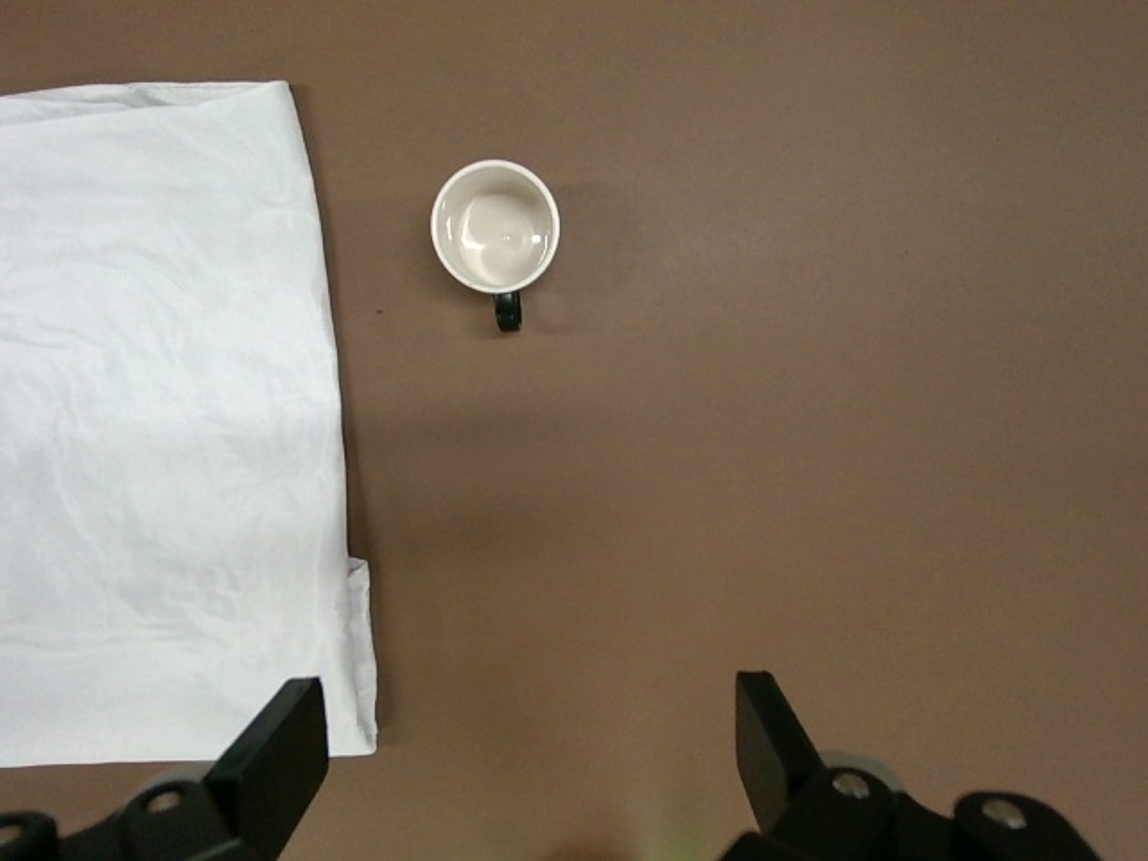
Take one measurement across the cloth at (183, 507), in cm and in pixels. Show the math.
Actual size ≈ 60.7 cm
Edge pixels: (177, 85), (188, 760)
Size in pixels = √((188 − 177)² + (760 − 85)²) = 675 px
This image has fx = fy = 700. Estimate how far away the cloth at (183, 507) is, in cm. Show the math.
Depth = focal length × actual size / size in pixels = 700 × 60.7 / 675 = 62.9 cm
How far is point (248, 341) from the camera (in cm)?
60.1
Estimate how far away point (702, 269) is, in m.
0.595
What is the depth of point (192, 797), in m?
0.106
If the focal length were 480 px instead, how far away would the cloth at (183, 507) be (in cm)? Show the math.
Depth = focal length × actual size / size in pixels = 480 × 60.7 / 675 = 43.2 cm
